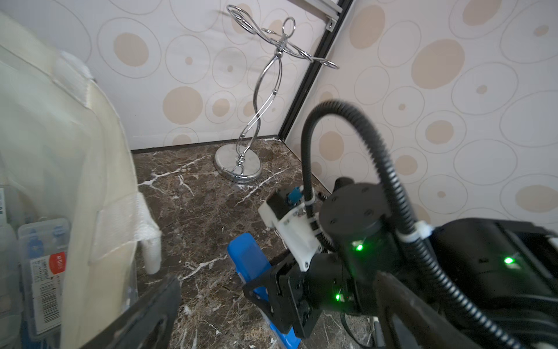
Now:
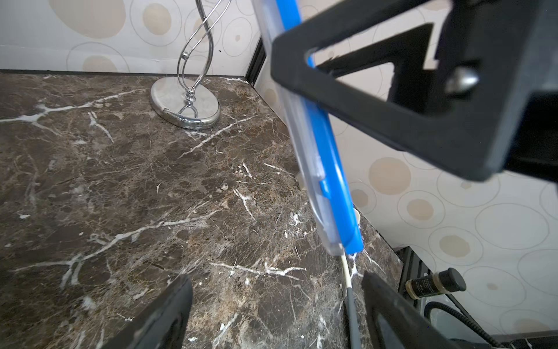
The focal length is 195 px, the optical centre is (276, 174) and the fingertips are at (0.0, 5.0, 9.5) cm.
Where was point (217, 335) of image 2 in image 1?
[268, 346]
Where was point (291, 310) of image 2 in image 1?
[325, 335]
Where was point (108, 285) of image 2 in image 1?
[197, 299]
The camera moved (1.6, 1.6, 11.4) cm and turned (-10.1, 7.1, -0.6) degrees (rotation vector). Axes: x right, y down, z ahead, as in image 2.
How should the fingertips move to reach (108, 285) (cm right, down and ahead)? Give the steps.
In image 1: (197, 299)
Lens distortion: small
Corrected for the turn = (197, 299) rotated by (10.1, -7.1, 0.6) degrees = (175, 260)
Shift in x = 175 − 108 = 67 px
Pixels from centre = 175 − 276 = -101 px
Depth = (focal length × move right − pixels from centre × move ahead) ÷ shift = (195 × 1.6 − (-101) × 11.4) ÷ 67 = (312 − (-1151.4)) ÷ 67 = 1463.4 ÷ 67 = 21.8 cm
Right of the camera ≈ -18.8 cm
Down from the camera ≈ 11.7 cm
Offset = (right, down, depth) − fingertips = (-18.8, 11.7, 21.8) − (0.0, 5.0, 9.5) = (-18.8, 6.7, 12.3) cm
If I closed now, would that point be between the fingertips? no
